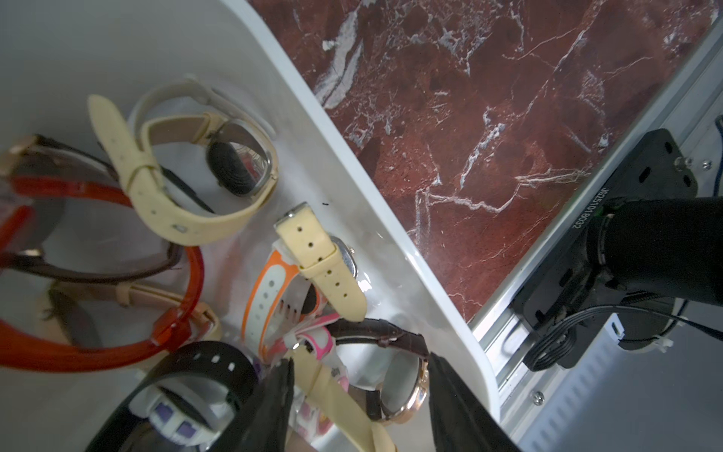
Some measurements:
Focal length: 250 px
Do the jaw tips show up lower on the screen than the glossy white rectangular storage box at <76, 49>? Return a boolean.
True.
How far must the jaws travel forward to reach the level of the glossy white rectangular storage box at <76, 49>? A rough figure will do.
Ignoring sideways offset, the glossy white rectangular storage box at <76, 49> is ahead of the fingertips along the gripper's axis by 6 centimetres.
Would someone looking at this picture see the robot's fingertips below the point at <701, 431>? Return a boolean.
False.
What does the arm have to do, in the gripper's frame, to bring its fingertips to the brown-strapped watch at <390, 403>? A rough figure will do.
In the tool frame, the offset from the fingertips to the brown-strapped watch at <390, 403> is 2 centimetres right, 6 centimetres down and 2 centimetres forward.
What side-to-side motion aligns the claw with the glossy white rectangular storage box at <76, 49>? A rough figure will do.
Lining my fingers up with the glossy white rectangular storage box at <76, 49> takes a sideways move of 12 centimetres left.
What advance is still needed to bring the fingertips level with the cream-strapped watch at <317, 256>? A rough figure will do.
Along where the gripper points, the separation between its tips and the cream-strapped watch at <317, 256> is 2 centimetres.
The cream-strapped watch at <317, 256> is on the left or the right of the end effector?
With respect to the fingers, the cream-strapped watch at <317, 256> is located on the left.
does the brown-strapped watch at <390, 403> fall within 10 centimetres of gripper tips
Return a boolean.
True
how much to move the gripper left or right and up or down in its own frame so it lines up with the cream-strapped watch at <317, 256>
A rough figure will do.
The in-plane displacement from the gripper axis to the cream-strapped watch at <317, 256> amounts to 2 centimetres left and 3 centimetres up.
